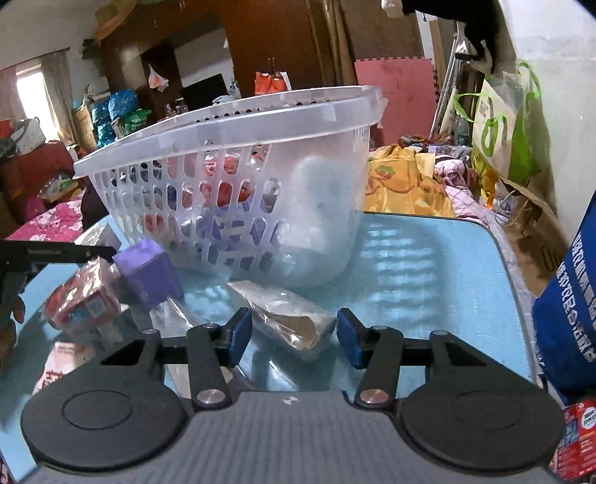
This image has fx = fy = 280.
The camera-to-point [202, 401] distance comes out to 2 inches.
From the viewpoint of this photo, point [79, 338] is 6 inches away.
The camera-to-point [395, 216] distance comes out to 11 inches.
